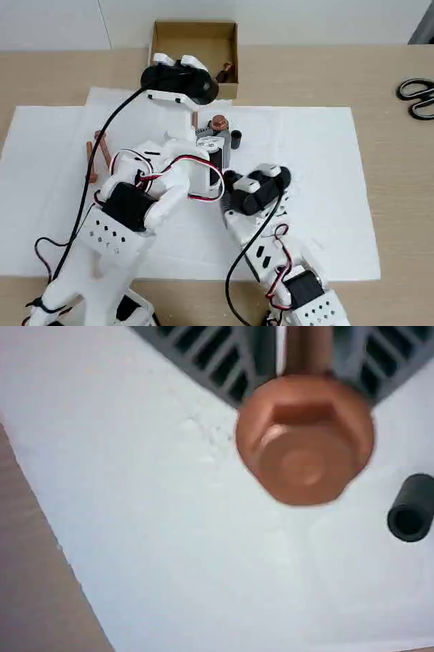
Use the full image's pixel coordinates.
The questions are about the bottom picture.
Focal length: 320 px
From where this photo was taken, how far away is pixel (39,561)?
I'd estimate 0.246m.
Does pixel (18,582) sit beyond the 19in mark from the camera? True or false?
False
